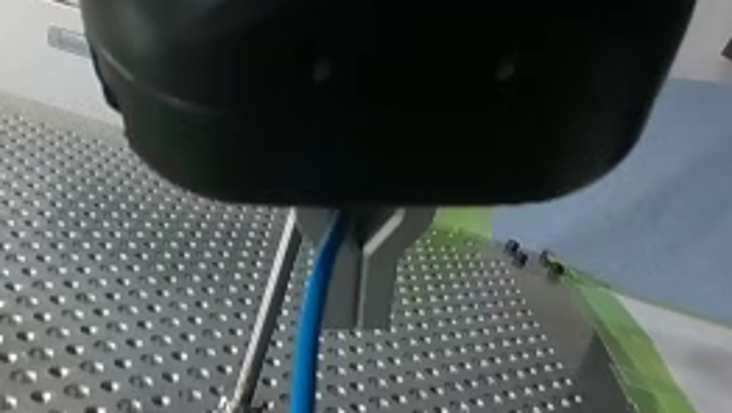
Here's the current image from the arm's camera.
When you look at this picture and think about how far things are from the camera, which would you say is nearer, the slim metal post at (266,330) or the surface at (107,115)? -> The slim metal post at (266,330)
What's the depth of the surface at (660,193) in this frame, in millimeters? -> About 997 millimeters
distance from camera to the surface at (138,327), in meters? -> About 0.364 meters
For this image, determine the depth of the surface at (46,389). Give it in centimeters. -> About 29.6 centimeters
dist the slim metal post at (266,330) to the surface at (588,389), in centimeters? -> About 22.8 centimeters
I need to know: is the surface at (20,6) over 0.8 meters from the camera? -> Yes
